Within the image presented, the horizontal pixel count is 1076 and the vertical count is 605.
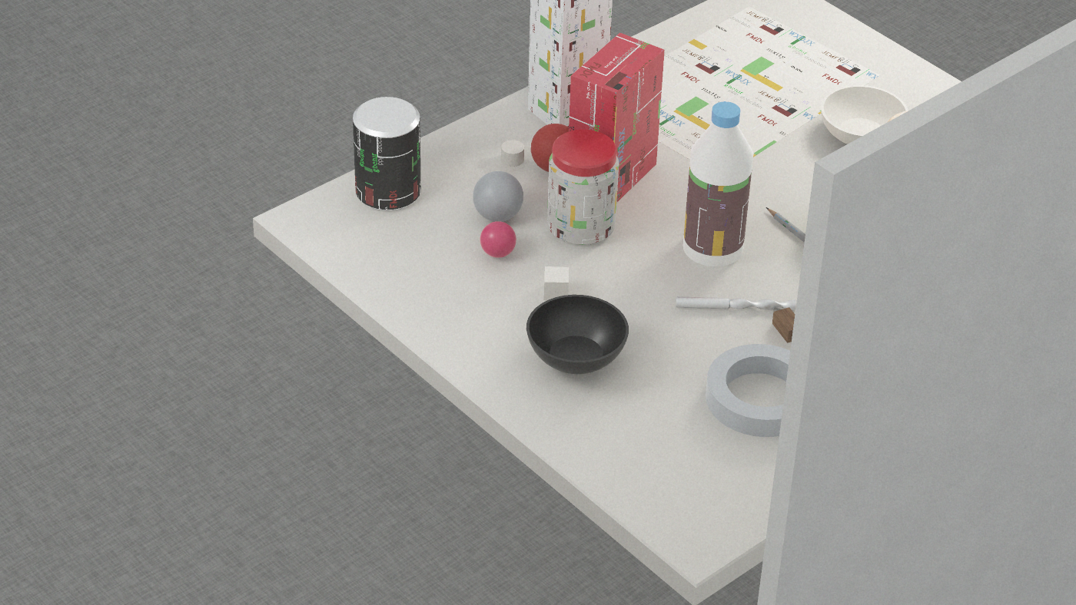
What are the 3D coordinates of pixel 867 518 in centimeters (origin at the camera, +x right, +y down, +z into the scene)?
(29.8, 19.6, 202.8)

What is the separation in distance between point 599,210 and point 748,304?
0.636 feet

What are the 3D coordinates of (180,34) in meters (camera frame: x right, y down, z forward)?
(-0.613, -0.460, 3.855)

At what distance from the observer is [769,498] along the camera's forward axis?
219.3cm

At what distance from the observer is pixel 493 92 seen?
374.7 cm

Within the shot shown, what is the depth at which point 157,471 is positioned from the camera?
3058 mm

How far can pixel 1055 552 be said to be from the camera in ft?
7.819

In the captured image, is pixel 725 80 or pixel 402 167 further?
pixel 725 80

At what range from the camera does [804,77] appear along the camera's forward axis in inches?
107.80

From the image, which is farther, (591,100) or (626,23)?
(626,23)

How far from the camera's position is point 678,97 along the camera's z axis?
8.859 feet

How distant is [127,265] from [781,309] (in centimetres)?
133.6

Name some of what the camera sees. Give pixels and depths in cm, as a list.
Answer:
- jar (582, 187): 242.3 cm

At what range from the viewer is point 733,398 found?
2.266m

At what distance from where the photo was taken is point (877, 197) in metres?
1.739

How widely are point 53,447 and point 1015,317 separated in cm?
154.4

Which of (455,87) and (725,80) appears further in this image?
(455,87)

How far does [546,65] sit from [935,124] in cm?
92.0
